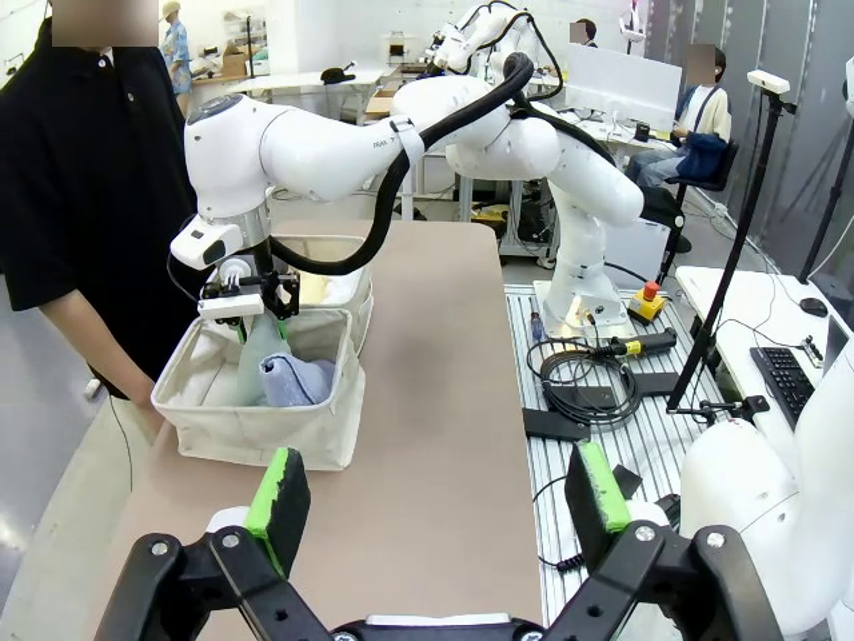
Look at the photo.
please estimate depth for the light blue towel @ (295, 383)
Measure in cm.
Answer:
approximately 58.9 cm
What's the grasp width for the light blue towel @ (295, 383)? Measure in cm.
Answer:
approximately 6.0 cm
